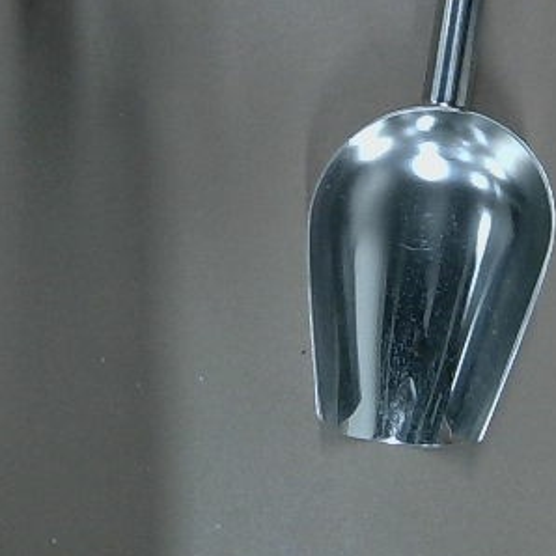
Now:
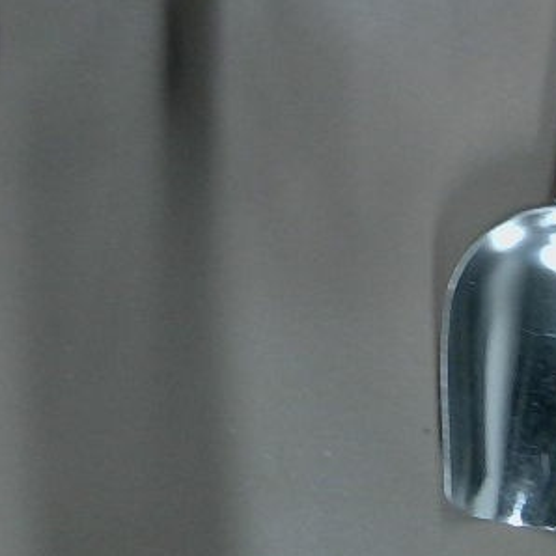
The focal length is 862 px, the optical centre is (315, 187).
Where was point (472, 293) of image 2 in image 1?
[339, 206]
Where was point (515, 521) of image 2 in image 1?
[394, 440]
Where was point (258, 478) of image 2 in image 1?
[132, 408]
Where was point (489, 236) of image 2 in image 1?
[354, 143]
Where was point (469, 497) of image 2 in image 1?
[341, 417]
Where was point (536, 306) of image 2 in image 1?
[405, 217]
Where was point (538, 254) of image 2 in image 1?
[407, 163]
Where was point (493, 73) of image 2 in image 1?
out of view
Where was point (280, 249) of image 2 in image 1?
[148, 170]
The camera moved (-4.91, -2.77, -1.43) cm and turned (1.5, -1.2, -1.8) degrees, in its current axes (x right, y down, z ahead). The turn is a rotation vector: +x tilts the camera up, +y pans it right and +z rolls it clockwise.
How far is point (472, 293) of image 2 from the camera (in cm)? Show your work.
Same point in image 1: (339, 206)
Lens distortion: small
Without the rotation = (339, 206) rotated by (-1.5, 1.2, 1.8) degrees = (356, 230)
Disparity in x = 356 - 472 = -116 px
Pixels from centre = 356 - 315 = 41 px
Depth = (focal length * move right - pixels from centre * move ahead) / disparity = (862 * (-4.91) - 41 * (-1.43)) / (-116) = (-4232.42 - (-58.63)) / (-116) = -4173.79 / (-116) = 36.0 cm
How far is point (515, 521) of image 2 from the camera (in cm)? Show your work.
Same point in image 1: (394, 440)
Lens distortion: small
Without the rotation = (394, 440) rotated by (-1.5, 1.2, 1.8) degrees = (405, 468)
Disparity in x = 405 - 515 = -110 px
Pixels from centre = 405 - 315 = 90 px
Depth = (focal length * move right - pixels from centre * move ahead) / disparity = (862 * (-4.91) - 90 * (-1.43)) / (-110) = (-4232.42 - (-128.7)) / (-110) = -4103.72 / (-110) = 37.3 cm
